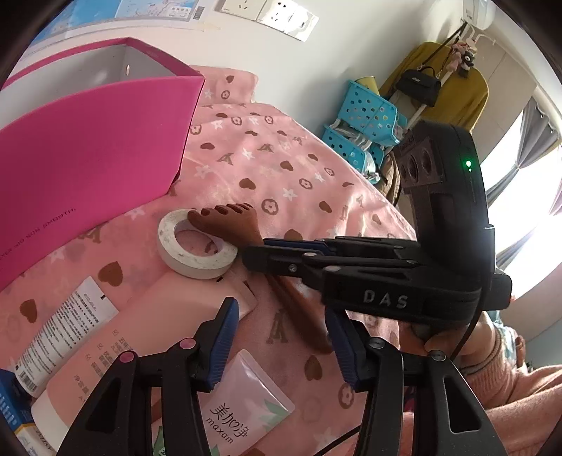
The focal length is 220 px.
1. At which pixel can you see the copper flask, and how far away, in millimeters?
Copper flask not found.
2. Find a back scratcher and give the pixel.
x=232, y=225
